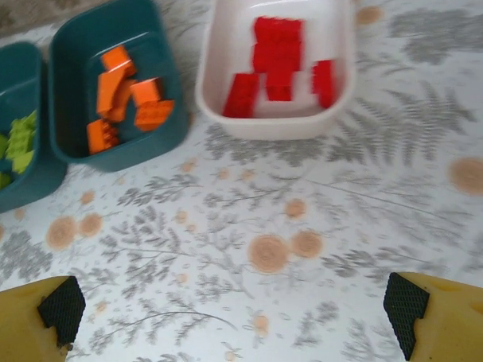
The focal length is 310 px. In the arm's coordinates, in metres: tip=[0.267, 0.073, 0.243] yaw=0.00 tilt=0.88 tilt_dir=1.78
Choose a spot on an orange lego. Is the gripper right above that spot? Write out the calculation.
Orange lego: pixel (115, 59)
Where the gripper would land: (290, 302)
Gap right in the picture ≈ -0.212 m
Gap up in the picture ≈ 0.318 m
Picture right, in the arm's axes = (cos(yaw), sin(yaw)) = (cos(0.00), sin(0.00)) = (1.000, 0.000)
Picture up, in the arm's axes = (-sin(yaw), cos(yaw)) = (0.000, 1.000)
Move = gap right × picture right + gap up × picture up = -0.212 × (1.000, 0.000) + 0.318 × (0.000, 1.000) = (-0.212, 0.318) m
Target = tip + move = (0.267, 0.073) + (-0.212, 0.318) = (0.055, 0.391) m
Length of the move = √((-0.212)² + 0.318²) = 0.382 m
Lined up (within 0.02 m)? 0.382 ≥ 0.02, so no
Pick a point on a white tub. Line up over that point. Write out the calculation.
White tub: pixel (319, 1)
Where the gripper would land: (290, 302)
Gap right in the picture ≈ 0.074 m
Gap up in the picture ≈ 0.374 m
Picture right, in the arm's axes = (cos(yaw), sin(yaw)) = (cos(0.00), sin(0.00)) = (1.000, 0.000)
Picture up, in the arm's axes = (-sin(yaw), cos(yaw)) = (0.000, 1.000)
Move = gap right × picture right + gap up × picture up = 0.074 × (1.000, 0.000) + 0.374 × (0.000, 1.000) = (0.074, 0.374) m
Target = tip + move = (0.267, 0.073) + (0.074, 0.374) = (0.341, 0.447) m
Length of the move = √(0.074² + 0.374²) = 0.381 m
Lined up before the move (within 0.02 m)? 0.381 ≥ 0.02, so no
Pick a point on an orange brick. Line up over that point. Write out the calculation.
Orange brick: pixel (146, 91)
Where the gripper would land: (290, 302)
Gap right in the picture ≈ -0.162 m
Gap up in the picture ≈ 0.257 m
Picture right, in the arm's axes = (cos(yaw), sin(yaw)) = (cos(0.00), sin(0.00)) = (1.000, 0.000)
Picture up, in the arm's axes = (-sin(yaw), cos(yaw)) = (0.000, 1.000)
Move = gap right × picture right + gap up × picture up = -0.162 × (1.000, 0.000) + 0.257 × (0.000, 1.000) = (-0.162, 0.257) m
Target = tip + move = (0.267, 0.073) + (-0.162, 0.257) = (0.105, 0.330) m
Length of the move = √((-0.162)² + 0.257²) = 0.304 m
Lined up before the move (within 0.02 m)? 0.304 ≥ 0.02, so no
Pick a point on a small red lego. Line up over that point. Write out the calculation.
Small red lego: pixel (239, 105)
Where the gripper would land: (290, 302)
Gap right in the picture ≈ -0.038 m
Gap up in the picture ≈ 0.214 m
Picture right, in the arm's axes = (cos(yaw), sin(yaw)) = (cos(0.00), sin(0.00)) = (1.000, 0.000)
Picture up, in the arm's axes = (-sin(yaw), cos(yaw)) = (0.000, 1.000)
Move = gap right × picture right + gap up × picture up = -0.038 × (1.000, 0.000) + 0.214 × (0.000, 1.000) = (-0.038, 0.214) m
Target = tip + move = (0.267, 0.073) + (-0.038, 0.214) = (0.229, 0.287) m
Length of the move = √((-0.038)² + 0.214²) = 0.217 m
Lined up before the move (within 0.02 m)? 0.217 ≥ 0.02, so no
